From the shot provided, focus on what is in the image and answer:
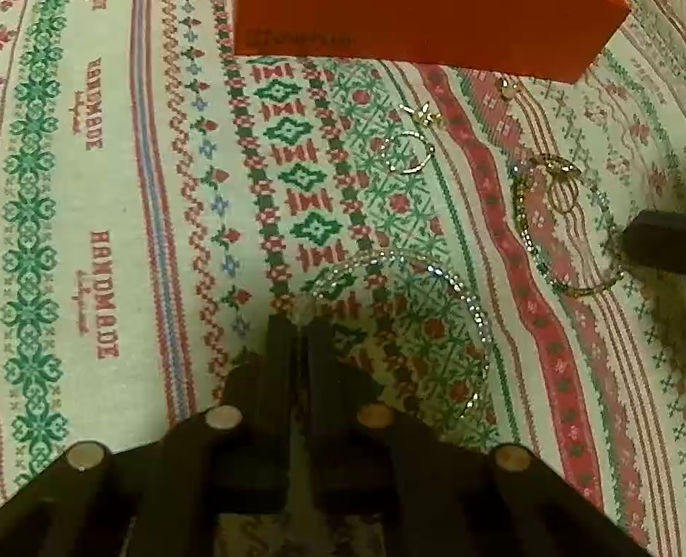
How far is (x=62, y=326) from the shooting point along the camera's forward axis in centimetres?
10.9

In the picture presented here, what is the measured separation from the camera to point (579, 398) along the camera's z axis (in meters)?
0.134

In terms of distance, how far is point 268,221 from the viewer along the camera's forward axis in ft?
0.434

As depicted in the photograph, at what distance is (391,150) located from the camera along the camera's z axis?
0.150 m

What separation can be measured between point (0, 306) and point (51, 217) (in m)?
0.033

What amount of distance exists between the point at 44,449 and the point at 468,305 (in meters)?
0.135

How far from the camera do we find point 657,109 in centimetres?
20.6

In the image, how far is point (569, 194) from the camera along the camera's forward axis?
16.9 centimetres

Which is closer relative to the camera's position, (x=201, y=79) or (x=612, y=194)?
(x=201, y=79)

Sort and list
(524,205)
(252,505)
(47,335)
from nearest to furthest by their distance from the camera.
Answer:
1. (252,505)
2. (47,335)
3. (524,205)

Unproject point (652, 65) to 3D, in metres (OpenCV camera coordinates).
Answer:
(0.218, -0.134, 0.223)

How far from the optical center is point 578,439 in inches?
5.12

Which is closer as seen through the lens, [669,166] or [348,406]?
[348,406]

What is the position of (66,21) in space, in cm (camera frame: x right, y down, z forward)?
(-11.2, -10.3, 13.3)

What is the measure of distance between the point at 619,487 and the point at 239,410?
14.0 cm

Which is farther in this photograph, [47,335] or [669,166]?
[669,166]

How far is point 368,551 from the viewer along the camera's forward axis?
10.3 cm

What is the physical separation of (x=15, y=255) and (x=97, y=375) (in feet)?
0.152

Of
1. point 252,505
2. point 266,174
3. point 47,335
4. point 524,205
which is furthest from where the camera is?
point 524,205

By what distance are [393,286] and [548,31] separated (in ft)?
0.439

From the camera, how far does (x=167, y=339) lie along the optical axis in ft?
0.380

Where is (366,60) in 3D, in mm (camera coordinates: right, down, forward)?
(11, -86, 161)

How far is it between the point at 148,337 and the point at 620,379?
16.4 centimetres
